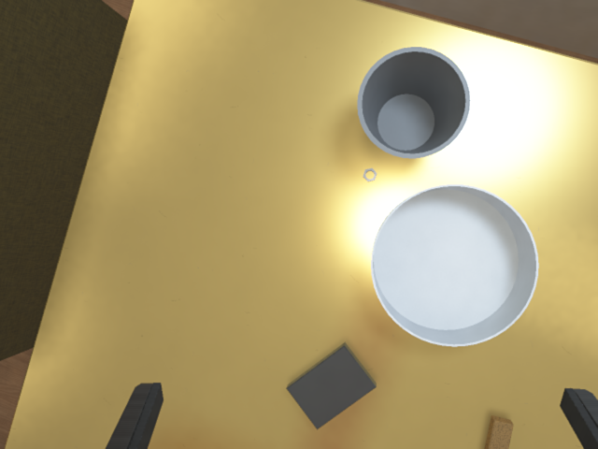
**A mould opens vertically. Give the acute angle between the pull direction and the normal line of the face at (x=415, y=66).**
82 deg

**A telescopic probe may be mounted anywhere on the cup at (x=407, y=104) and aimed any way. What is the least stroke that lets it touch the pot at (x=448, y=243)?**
23 mm

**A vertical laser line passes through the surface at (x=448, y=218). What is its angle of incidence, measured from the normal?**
0 deg

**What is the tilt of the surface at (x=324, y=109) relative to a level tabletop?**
0 deg

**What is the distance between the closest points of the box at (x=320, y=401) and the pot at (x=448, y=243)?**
46 mm

